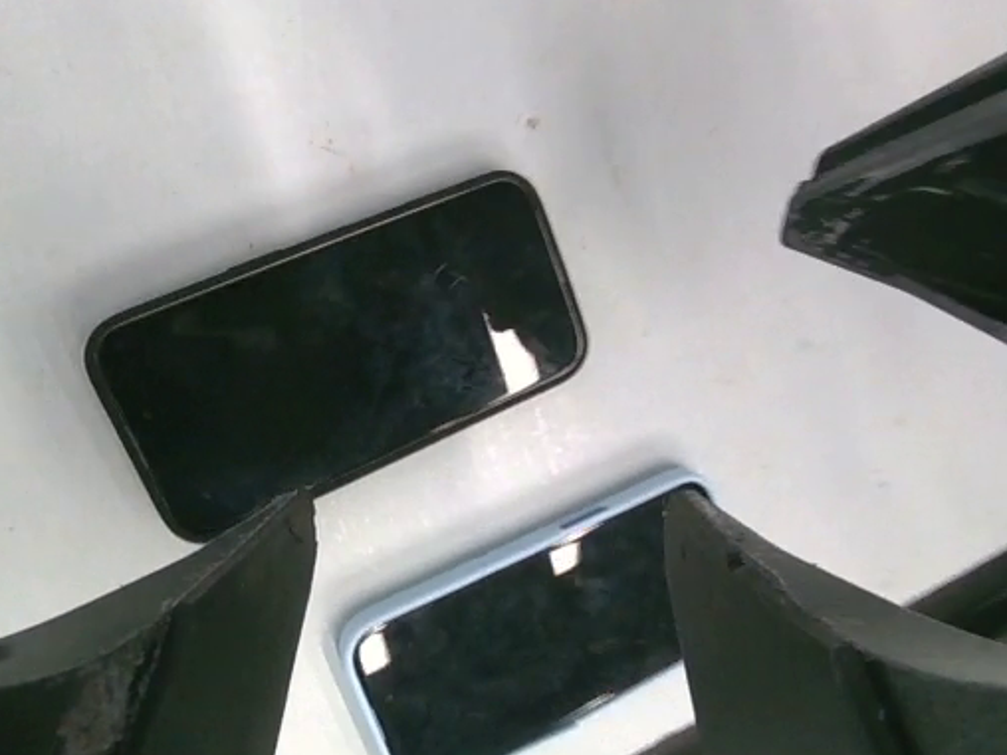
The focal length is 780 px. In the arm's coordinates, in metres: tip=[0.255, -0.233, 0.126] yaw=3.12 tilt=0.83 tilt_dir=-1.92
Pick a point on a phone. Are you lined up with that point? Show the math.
Phone: pixel (339, 351)
Going straight down, the gripper lands at: (375, 427)
Error right in the picture ~ -0.012 m
Error up in the picture ~ 0.025 m
Picture right, in the arm's axes = (cos(yaw), sin(yaw)) = (cos(3.12), sin(3.12)) = (-1.000, 0.022)
Picture up, in the arm's axes = (-sin(yaw), cos(yaw)) = (-0.022, -1.000)
Move = error right * picture right + error up * picture up = -0.012 * (-1.000, 0.022) + 0.025 * (-0.022, -1.000) = (0.011, -0.025) m
Target = tip + move = (0.255, -0.233) + (0.011, -0.025) = (0.266, -0.258) m
Length of the move = sqrt(0.011**2 + (-0.025)**2) = 0.027 m
Lined up (within 0.02 m)? 0.027 >= 0.02, so no
